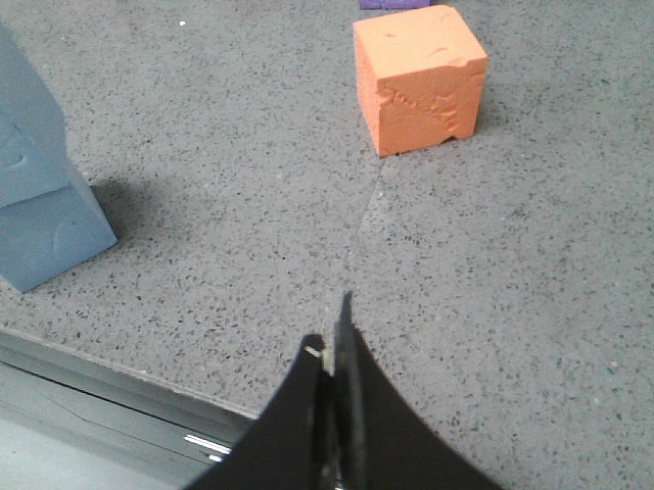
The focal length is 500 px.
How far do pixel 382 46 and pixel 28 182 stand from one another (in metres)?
0.201

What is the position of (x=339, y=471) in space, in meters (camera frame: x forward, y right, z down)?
(0.104, 0.003, 0.049)

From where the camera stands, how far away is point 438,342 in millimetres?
244

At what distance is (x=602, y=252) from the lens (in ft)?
0.866

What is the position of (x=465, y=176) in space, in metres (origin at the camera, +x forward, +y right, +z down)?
(0.305, 0.086, -0.035)

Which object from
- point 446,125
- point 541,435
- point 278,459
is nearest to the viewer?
point 278,459

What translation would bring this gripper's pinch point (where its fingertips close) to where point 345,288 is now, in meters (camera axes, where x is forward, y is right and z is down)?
(0.150, 0.009, -0.003)

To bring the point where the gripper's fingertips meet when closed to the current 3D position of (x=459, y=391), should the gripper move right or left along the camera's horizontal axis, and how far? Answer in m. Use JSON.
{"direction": "right", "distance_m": 0.058}

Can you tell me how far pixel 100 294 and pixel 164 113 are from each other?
0.498ft

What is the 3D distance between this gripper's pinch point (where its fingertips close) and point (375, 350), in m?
0.132

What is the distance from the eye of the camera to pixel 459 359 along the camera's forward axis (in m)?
0.237

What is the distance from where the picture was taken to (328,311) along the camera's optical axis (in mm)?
260

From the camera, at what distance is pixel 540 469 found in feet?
0.679

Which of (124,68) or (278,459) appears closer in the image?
(278,459)

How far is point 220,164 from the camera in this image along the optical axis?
33.3 cm

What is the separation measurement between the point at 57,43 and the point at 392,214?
13.80 inches

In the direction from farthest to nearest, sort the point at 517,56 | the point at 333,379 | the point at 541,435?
1. the point at 517,56
2. the point at 541,435
3. the point at 333,379

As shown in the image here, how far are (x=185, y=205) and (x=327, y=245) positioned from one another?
3.80 inches

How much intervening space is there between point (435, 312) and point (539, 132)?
5.81 inches

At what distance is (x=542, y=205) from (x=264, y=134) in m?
0.183

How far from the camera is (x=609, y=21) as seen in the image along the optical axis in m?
0.382

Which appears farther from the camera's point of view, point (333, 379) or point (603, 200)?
point (603, 200)

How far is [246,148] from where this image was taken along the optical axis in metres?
0.340

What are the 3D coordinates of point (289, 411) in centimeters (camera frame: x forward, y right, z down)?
(8.1, -0.5, 2.9)

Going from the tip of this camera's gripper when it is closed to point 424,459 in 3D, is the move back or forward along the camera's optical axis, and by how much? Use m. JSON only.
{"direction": "back", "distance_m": 0.050}

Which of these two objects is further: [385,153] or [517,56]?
[517,56]

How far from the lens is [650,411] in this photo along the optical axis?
215 millimetres
